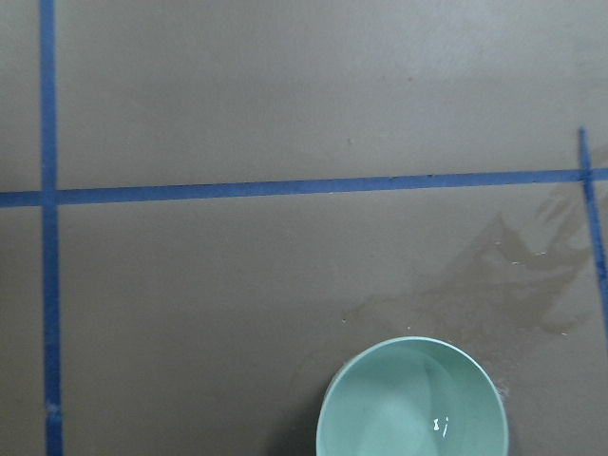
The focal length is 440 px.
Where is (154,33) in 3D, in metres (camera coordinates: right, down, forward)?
(-0.106, -0.139, 0.311)

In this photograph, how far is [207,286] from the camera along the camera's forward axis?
0.969ft

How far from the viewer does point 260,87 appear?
1.046ft

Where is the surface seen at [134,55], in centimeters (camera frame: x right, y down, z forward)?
(-11.8, -12.2, 30.6)

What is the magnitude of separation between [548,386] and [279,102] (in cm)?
28.7

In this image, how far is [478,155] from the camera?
341mm

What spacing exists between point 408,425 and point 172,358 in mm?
165

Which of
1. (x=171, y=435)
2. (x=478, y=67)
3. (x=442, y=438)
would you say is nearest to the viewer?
(x=171, y=435)

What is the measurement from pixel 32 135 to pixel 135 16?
0.108 meters

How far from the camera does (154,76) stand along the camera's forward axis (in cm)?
30.7

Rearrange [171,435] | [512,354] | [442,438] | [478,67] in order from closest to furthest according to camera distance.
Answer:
[171,435] → [442,438] → [512,354] → [478,67]

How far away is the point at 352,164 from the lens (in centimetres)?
32.4

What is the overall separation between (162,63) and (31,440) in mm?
257

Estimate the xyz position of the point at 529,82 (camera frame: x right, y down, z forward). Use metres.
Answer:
(0.181, -0.120, 0.355)

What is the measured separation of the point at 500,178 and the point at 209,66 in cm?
23.3

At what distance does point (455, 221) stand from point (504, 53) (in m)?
0.147

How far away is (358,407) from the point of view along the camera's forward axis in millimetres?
299

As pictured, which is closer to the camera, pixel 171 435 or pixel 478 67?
pixel 171 435

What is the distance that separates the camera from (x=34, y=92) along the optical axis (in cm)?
29.2

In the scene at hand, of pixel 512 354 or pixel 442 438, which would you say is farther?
pixel 512 354

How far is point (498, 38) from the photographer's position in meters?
0.357

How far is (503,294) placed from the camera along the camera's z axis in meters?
0.329
